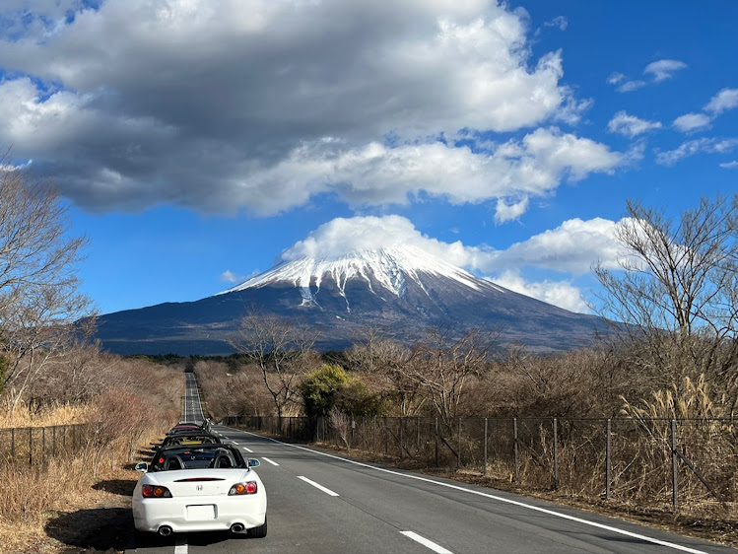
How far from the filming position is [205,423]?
103ft

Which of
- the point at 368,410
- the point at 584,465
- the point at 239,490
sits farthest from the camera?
the point at 368,410

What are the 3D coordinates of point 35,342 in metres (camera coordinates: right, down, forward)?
(-14.89, 2.94, 28.94)

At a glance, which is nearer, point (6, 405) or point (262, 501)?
point (262, 501)

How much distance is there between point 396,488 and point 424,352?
9.28 metres

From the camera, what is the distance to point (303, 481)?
15998 mm

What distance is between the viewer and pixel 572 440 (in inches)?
638

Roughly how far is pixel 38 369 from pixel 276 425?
29.6 m

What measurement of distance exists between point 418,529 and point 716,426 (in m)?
7.51

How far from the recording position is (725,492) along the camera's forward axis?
1229 centimetres

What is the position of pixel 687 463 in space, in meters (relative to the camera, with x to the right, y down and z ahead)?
(5.56, 3.26, 11.32)

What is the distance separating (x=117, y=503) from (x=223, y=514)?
5805 mm

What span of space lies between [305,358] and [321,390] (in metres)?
25.9

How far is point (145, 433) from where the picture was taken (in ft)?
103

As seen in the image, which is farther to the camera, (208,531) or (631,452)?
(631,452)

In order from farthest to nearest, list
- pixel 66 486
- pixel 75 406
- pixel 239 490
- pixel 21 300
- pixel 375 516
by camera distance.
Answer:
pixel 75 406, pixel 21 300, pixel 66 486, pixel 375 516, pixel 239 490

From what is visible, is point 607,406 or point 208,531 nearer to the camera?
point 208,531

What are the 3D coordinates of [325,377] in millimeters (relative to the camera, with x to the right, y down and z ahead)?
(-2934, 6782, 43840)

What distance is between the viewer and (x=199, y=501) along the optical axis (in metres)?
7.93

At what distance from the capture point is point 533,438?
17174mm

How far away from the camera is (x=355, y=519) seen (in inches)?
390

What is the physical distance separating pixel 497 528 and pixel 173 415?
6972 centimetres

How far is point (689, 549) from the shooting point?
311 inches
